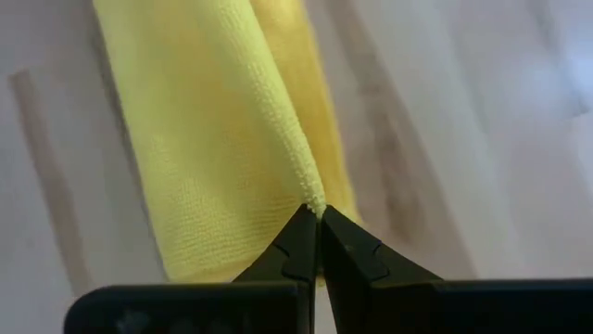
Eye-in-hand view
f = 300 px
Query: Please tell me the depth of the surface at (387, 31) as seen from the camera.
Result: Maybe 156 millimetres.
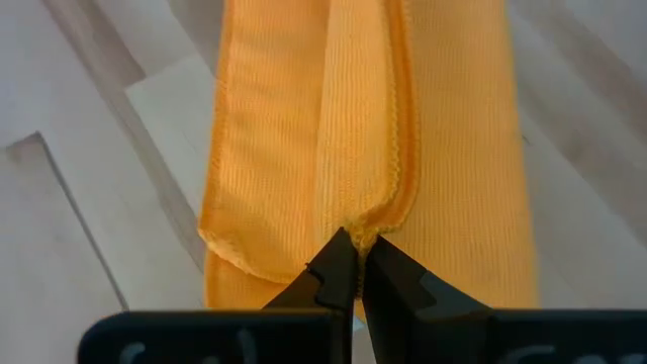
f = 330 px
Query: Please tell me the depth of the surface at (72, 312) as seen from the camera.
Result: Maybe 140 millimetres.
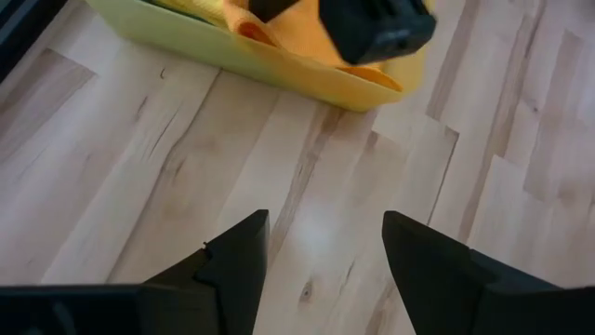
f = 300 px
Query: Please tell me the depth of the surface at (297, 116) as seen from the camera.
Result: Maybe 268 millimetres.
